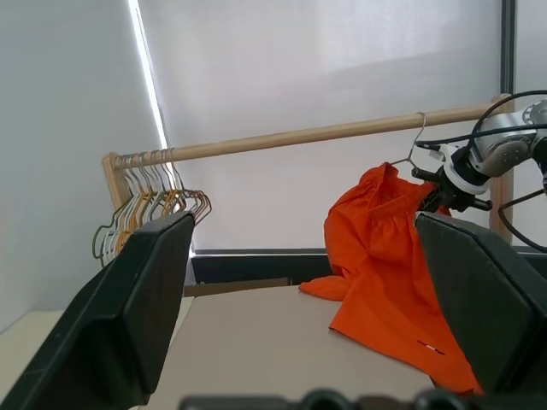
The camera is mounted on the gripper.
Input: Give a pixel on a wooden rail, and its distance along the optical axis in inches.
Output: <316, 133>, 27.3 inches
